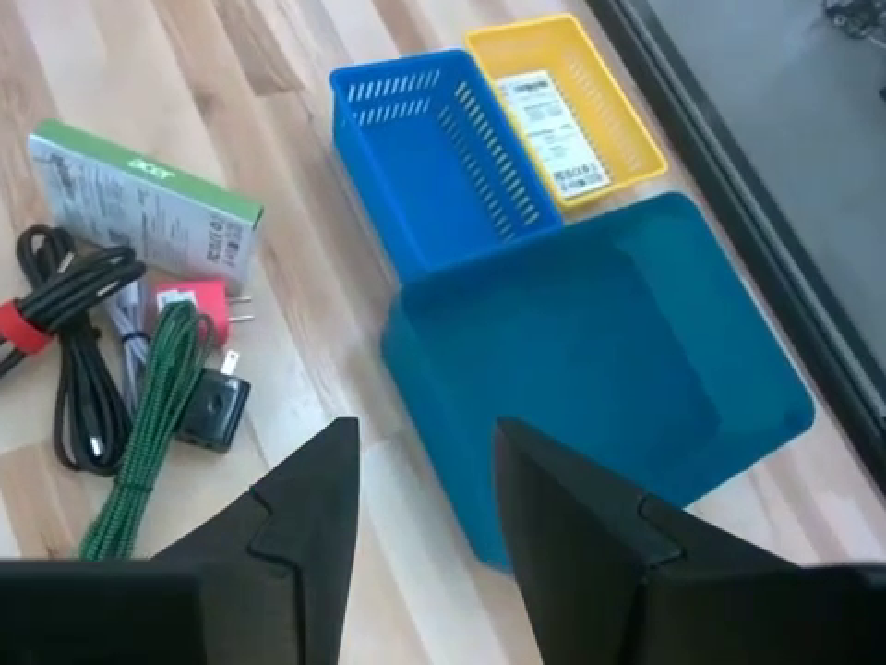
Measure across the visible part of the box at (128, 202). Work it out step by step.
True size ≈ 12.0 cm
Opposite edges: (34, 165), (252, 252)
Apparent size = √((252 − 34)² + (252 − 165)²) = 235 px
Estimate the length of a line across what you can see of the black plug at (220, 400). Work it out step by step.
True size ≈ 2.8 cm
Opposite edges: (194, 391), (243, 408)
Apparent size = √((243 − 194)² + (408 − 391)²) = 52 px
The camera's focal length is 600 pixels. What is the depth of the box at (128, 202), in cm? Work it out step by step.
Distance = focal length × true size ÷ apparent size = 600 × 12.0 ÷ 235 = 30.6 cm
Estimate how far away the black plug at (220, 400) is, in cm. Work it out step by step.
Distance = focal length × true size ÷ apparent size = 600 × 2.8 ÷ 52 = 32.3 cm
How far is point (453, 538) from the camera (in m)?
0.371
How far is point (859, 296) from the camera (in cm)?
190.8
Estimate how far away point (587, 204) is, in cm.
47.2
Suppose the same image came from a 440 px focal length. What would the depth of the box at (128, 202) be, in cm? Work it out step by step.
Distance = focal length × true size ÷ apparent size = 440 × 12.0 ÷ 235 = 22.5 cm
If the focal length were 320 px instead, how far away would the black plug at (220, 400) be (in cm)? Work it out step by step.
Distance = focal length × true size ÷ apparent size = 320 × 2.8 ÷ 52 = 17.2 cm
